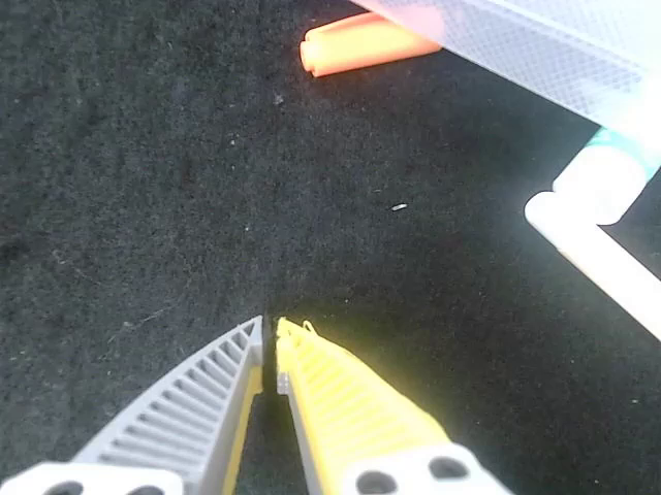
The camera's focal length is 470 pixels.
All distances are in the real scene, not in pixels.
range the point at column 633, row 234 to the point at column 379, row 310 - 81 millimetres
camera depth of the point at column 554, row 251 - 143 millimetres
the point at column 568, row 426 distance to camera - 138 millimetres
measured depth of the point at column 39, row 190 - 140 millimetres
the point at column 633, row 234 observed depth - 143 millimetres
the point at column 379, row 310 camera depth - 140 millimetres
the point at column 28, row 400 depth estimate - 136 millimetres
